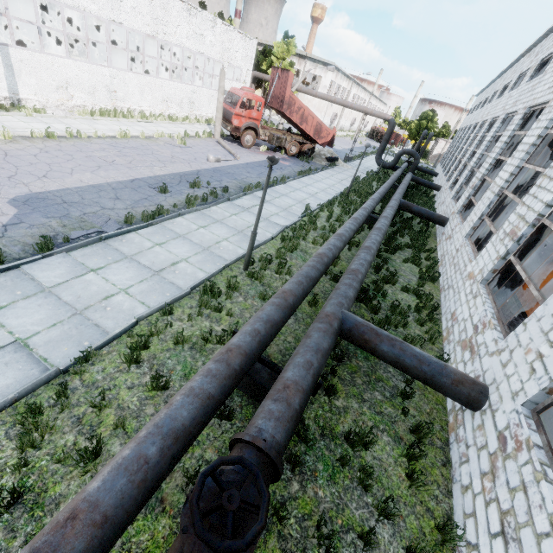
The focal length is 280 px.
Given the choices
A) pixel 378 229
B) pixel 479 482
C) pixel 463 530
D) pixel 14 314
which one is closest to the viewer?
pixel 463 530

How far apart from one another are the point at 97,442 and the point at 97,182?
9.92 m

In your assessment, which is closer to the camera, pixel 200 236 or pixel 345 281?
pixel 345 281

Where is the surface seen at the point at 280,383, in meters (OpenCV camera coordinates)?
(0.06, 1.60, 4.14)

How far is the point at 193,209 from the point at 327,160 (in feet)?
65.0

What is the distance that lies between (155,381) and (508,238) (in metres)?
9.34

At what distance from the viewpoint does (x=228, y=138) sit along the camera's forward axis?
2378cm

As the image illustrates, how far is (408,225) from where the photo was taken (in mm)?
15961

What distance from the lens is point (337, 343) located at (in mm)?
6750

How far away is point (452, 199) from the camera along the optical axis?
18.6 meters

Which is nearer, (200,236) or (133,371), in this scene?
(133,371)

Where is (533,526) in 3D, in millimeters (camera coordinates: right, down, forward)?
(3002, 2921, 3229)

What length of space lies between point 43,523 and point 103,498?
1519mm

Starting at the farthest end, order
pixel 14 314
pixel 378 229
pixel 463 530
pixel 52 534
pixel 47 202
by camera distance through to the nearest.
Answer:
pixel 378 229 > pixel 47 202 > pixel 14 314 > pixel 463 530 > pixel 52 534

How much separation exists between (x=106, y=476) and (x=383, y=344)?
15.8 ft

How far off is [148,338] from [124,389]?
0.92 meters

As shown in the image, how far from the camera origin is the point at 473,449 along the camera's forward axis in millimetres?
4773

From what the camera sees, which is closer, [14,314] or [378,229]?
[14,314]

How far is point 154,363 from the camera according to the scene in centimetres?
519

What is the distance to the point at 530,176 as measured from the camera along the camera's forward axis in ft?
33.8

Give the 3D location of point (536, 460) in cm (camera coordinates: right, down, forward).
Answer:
(339, 241, 361)

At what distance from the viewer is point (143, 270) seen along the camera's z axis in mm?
7215

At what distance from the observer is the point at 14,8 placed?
25.7 m
